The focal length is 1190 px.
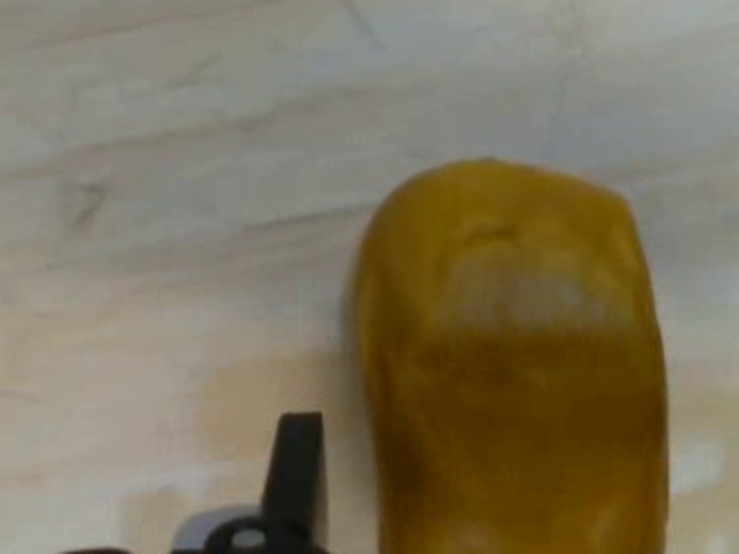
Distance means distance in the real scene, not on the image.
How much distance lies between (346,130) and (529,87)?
4.3 cm

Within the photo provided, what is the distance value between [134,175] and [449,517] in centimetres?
11.3

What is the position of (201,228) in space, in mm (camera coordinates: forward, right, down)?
(270, -38, -11)

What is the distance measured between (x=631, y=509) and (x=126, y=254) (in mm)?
127

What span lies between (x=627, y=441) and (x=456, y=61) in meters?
0.103

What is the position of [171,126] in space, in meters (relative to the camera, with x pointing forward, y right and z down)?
(0.273, -0.045, -0.035)

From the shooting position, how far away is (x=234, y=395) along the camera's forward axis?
266mm

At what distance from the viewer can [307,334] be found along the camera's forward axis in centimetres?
26.7

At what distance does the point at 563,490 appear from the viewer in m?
0.208

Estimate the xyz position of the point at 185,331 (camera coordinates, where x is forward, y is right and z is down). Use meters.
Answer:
(0.268, -0.041, 0.012)

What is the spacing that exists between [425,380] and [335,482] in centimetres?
6.1

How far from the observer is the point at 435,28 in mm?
272

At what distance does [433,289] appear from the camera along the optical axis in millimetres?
215

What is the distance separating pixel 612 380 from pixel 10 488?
0.138 m

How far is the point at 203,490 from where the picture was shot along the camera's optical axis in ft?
0.869

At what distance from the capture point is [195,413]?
10.49 inches

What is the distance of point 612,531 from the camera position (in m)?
0.207

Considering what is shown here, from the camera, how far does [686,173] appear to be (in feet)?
0.873
